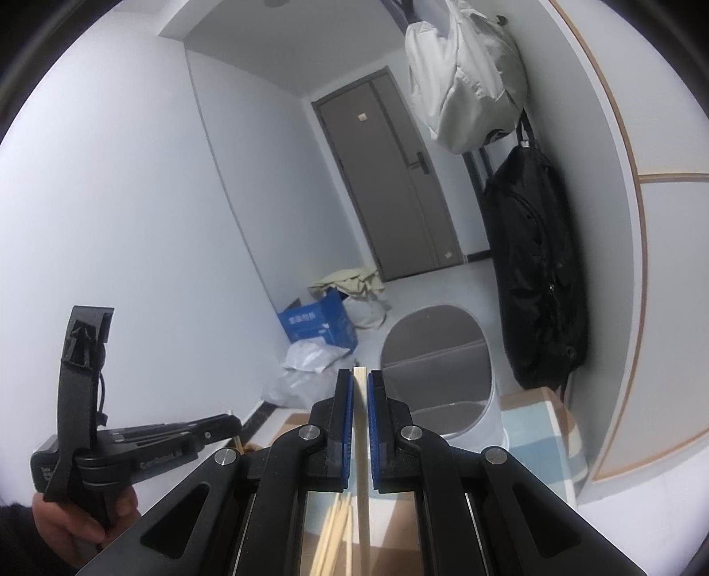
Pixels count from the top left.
lens-to-surface at (231, 423) distance (mm) = 194
farther target (the surface at (470, 324), the surface at (508, 216)) = surface at (508, 216)
the surface at (415, 337)/the surface at (326, 156) closer to camera = surface at (415, 337)
the surface at (235, 113) vs the surface at (314, 484) nearer camera = surface at (314, 484)
